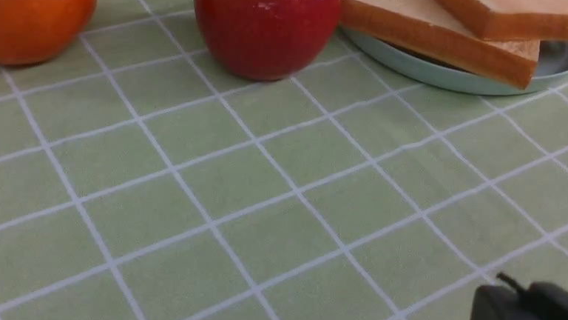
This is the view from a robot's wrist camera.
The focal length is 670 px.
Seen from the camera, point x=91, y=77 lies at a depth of 35.7 centimeters.
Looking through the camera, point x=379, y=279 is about 29.0 centimeters away.
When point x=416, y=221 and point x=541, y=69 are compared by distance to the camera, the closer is point x=416, y=221.
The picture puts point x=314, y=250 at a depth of 29.6 centimeters.
